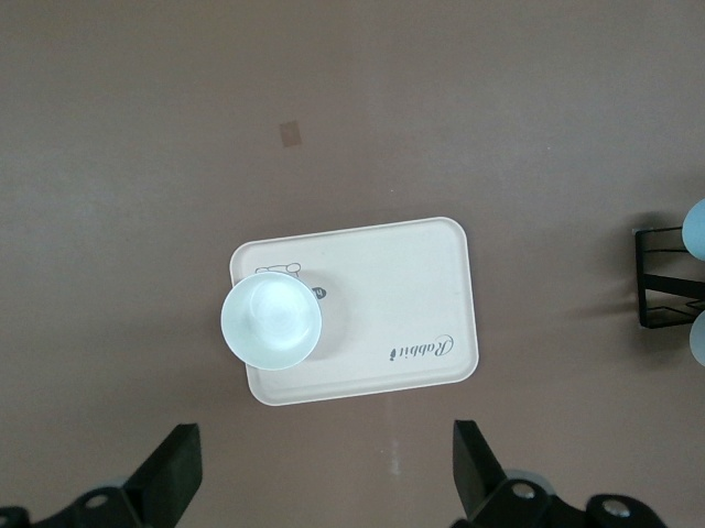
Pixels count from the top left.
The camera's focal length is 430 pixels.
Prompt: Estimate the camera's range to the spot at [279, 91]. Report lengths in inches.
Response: approximately 20.9 inches

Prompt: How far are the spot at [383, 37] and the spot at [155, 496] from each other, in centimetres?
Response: approximately 54.6 centimetres

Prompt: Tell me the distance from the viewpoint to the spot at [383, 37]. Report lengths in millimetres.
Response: approximately 527 millimetres

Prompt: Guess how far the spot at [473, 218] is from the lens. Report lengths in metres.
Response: approximately 0.551 metres

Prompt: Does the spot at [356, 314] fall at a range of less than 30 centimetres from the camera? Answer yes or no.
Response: no

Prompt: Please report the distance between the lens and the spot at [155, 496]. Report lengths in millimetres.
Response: approximately 117 millimetres

